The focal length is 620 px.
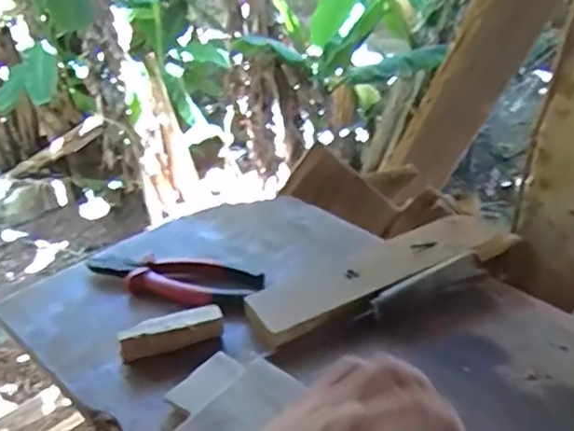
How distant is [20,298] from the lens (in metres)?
0.634

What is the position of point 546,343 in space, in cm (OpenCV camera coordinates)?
(22.5, 11.1, 54.9)

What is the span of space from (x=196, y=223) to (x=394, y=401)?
0.448 meters

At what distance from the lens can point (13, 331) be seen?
0.581 meters

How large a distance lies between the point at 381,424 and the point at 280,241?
38.7 cm

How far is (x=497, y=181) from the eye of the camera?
1303 millimetres

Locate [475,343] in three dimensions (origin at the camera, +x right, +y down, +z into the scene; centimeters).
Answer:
(16.6, 11.3, 55.4)

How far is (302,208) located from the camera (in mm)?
748

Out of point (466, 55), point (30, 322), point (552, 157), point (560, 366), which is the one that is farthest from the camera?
point (466, 55)

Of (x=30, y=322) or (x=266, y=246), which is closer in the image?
(x=30, y=322)

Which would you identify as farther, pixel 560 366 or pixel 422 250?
pixel 422 250

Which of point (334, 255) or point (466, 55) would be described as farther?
point (466, 55)

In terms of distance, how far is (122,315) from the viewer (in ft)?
1.898

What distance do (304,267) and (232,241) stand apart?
0.099m

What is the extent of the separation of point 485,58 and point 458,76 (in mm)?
45

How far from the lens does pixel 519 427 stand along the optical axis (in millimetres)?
470

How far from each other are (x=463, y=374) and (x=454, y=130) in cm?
55.8

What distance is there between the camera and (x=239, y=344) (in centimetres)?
56.6

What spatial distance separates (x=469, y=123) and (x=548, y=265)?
276 millimetres

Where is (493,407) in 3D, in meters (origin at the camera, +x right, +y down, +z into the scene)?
(0.161, 0.149, 0.490)

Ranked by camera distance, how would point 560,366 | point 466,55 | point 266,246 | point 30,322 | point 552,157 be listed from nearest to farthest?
point 560,366
point 30,322
point 266,246
point 552,157
point 466,55

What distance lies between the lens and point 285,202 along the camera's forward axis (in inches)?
29.88

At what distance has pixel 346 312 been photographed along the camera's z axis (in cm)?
56.4
